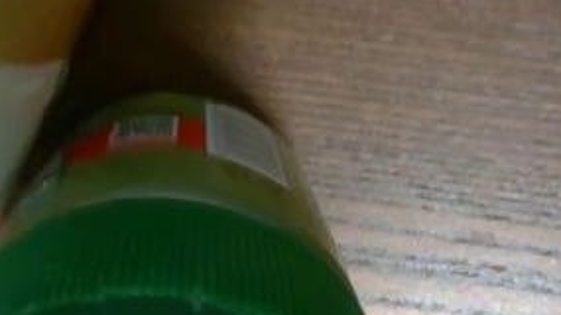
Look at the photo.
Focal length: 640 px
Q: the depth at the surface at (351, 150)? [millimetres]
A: Depth: 155 millimetres.
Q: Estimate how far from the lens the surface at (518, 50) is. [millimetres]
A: About 152 millimetres from the camera.
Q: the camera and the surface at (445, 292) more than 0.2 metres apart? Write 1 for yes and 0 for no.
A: 0
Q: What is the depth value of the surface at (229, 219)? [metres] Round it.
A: It's about 0.09 metres away.
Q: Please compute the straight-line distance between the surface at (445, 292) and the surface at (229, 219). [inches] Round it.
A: Close to 4 inches.
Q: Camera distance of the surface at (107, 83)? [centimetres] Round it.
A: It's roughly 14 centimetres from the lens.
